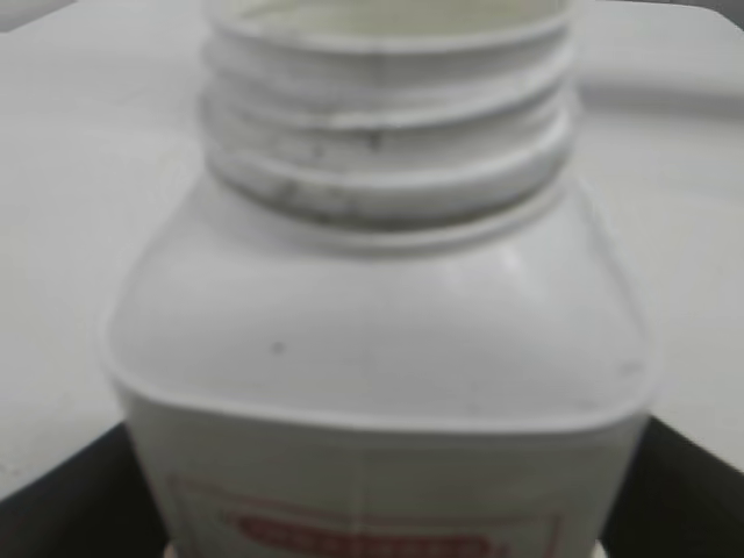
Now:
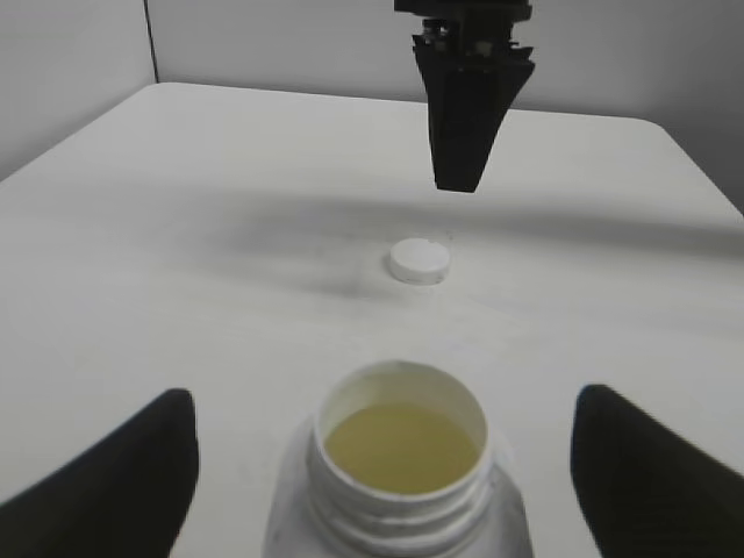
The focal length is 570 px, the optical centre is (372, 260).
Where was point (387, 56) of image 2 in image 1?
out of view
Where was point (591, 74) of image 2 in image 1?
out of view
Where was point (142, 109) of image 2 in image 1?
out of view
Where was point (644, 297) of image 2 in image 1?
[699, 156]
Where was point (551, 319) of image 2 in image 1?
[584, 178]
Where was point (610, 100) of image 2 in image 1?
out of view
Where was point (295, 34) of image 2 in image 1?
out of view
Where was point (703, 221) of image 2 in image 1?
out of view
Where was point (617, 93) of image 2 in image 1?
out of view
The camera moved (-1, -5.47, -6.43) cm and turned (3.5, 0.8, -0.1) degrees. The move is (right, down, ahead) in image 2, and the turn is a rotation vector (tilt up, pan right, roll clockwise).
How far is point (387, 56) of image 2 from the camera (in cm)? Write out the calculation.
Same point in image 1: out of view, so can't triangulate
Depth ~ 63.8 cm
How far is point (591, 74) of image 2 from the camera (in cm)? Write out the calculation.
Same point in image 1: out of view, so can't triangulate
Depth ~ 61.3 cm
